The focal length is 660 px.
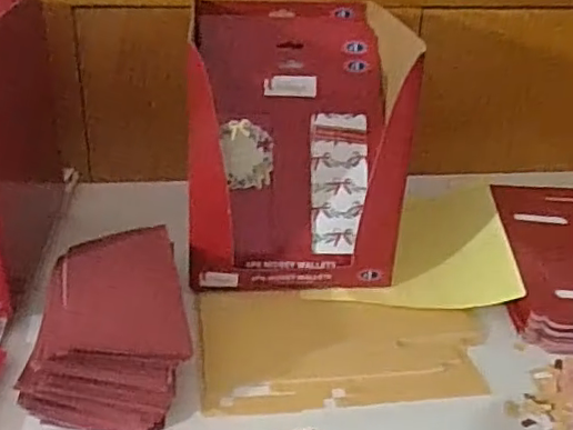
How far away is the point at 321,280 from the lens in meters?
0.650

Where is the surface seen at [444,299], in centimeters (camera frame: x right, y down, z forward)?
(15.0, 8.0, 62.7)

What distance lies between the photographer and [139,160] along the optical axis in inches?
35.47

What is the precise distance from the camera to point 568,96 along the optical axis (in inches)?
41.08

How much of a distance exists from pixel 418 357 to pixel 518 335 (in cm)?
10.4

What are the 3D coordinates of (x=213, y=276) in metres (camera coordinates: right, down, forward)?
(-0.071, 0.059, 0.641)

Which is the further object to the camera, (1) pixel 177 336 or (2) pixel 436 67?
(2) pixel 436 67

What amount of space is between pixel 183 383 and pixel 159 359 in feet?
0.200

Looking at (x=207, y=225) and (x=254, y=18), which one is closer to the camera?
(x=207, y=225)

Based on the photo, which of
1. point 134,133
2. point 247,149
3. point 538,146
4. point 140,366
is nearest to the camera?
point 140,366

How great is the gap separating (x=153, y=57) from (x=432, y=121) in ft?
1.673

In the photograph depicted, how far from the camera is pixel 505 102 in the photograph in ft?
3.572

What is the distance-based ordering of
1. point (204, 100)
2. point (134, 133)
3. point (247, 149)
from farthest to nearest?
point (134, 133) > point (247, 149) > point (204, 100)

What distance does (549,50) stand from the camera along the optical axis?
1033mm

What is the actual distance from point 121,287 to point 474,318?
1.066 feet

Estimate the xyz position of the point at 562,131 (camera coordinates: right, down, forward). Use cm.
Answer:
(44.1, -13.3, 106.0)

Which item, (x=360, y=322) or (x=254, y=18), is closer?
(x=360, y=322)

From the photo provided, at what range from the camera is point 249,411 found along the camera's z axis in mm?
518

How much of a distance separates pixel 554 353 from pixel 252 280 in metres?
0.282

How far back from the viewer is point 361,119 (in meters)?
0.693

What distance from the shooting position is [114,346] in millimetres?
478

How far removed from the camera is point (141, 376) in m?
0.480

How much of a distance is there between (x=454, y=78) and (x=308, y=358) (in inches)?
27.11
